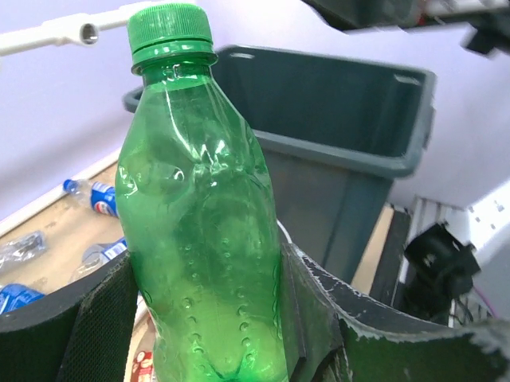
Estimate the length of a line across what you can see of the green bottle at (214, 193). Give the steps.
Actual span ≈ 5.7 cm
Edges: (118, 206), (271, 186)
Span in pixels = √((271 - 118)² + (206 - 186)²) = 154 px
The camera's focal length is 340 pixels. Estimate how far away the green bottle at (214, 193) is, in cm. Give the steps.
Distance = focal length × actual span / span in pixels = 340 × 5.7 / 154 = 12.6 cm
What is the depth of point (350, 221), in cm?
34.1
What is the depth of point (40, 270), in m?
0.632
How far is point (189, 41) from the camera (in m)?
0.119
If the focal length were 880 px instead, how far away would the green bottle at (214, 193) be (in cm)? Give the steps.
Distance = focal length × actual span / span in pixels = 880 × 5.7 / 154 = 32.6 cm
